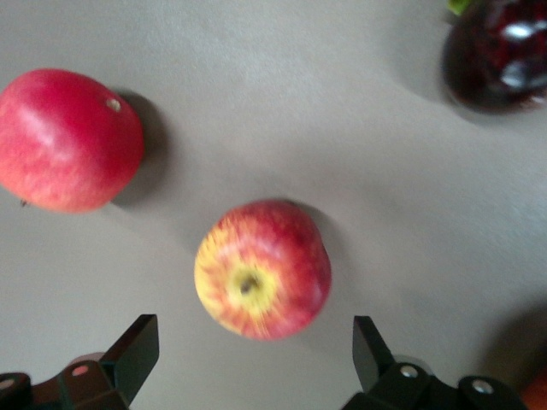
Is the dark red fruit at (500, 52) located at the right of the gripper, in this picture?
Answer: yes
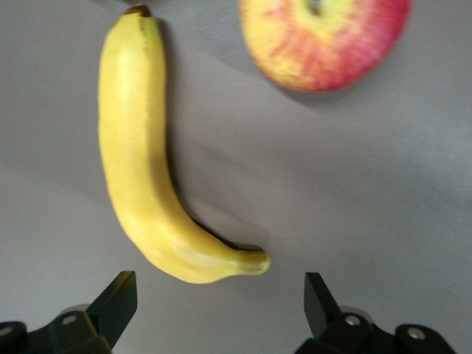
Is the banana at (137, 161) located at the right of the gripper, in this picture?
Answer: no
